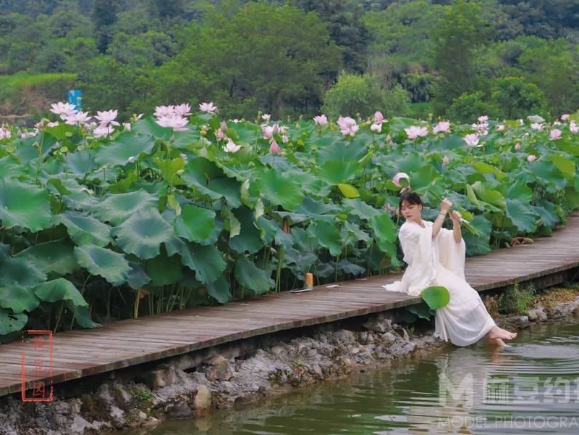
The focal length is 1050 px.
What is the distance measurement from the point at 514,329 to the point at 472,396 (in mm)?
2053

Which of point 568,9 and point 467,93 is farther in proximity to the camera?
point 568,9

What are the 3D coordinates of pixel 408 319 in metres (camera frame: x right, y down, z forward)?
(0.79, 0.67, 6.92)

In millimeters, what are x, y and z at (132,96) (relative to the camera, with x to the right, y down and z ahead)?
(-7471, -5719, 49601)

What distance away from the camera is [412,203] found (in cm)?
670

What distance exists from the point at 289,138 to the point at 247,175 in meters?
4.56

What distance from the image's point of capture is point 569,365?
19.9 feet

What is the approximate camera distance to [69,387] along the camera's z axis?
4.82 m

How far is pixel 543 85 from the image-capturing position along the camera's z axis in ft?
150

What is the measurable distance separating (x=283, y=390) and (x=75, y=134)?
340cm

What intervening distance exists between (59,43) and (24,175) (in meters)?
59.8

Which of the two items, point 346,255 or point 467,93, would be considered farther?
point 467,93

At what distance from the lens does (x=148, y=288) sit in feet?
20.3

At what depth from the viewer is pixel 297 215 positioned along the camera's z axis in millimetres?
7270

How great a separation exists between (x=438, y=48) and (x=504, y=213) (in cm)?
3864

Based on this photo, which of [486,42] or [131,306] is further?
[486,42]

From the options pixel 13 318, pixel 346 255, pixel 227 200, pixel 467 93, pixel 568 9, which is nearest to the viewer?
pixel 13 318

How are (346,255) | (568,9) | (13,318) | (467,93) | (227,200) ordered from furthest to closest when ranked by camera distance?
(568,9)
(467,93)
(346,255)
(227,200)
(13,318)

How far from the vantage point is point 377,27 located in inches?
2488

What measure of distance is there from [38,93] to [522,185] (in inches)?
1974

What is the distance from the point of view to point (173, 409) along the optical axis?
505 cm

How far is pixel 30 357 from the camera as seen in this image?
501cm

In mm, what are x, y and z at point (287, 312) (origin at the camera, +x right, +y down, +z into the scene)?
(-11, 568, 6246)
